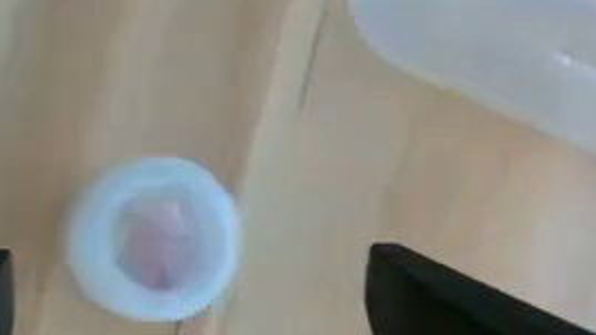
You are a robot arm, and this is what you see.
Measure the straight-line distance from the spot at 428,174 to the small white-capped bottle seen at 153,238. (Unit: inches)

It's about 3.1 in.

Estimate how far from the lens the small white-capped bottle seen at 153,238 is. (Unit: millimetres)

Maybe 174 mm.

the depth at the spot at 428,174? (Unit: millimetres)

That's 208 mm.

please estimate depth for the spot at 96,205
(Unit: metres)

Roughly 0.171 m.

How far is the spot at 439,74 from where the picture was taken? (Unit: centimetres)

21.1 cm, roughly.

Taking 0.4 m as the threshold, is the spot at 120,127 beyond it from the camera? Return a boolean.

false

